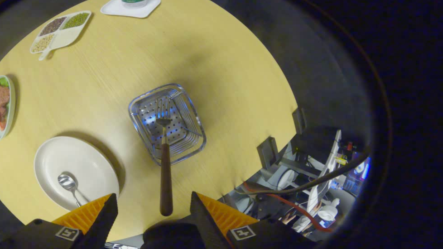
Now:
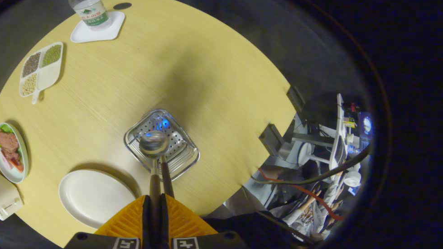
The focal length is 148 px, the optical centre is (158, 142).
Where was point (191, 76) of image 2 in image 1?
[208, 68]
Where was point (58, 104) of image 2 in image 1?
[64, 66]
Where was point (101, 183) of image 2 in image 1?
[82, 156]
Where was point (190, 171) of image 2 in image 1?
[181, 161]
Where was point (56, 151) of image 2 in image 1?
[45, 114]
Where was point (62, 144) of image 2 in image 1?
[54, 106]
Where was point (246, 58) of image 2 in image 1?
[262, 67]
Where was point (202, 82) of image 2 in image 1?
[216, 76]
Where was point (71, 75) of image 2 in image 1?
[89, 40]
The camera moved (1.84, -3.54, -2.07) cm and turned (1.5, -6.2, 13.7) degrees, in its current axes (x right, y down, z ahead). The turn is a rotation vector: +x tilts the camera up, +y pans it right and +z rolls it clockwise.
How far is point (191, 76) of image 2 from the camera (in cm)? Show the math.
In image 1: (208, 68)
Lens distortion: too large to triangulate
Depth ≈ 28.0 cm
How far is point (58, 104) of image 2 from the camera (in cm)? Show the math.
In image 1: (64, 66)
Lens distortion: too large to triangulate
Depth ≈ 30.3 cm
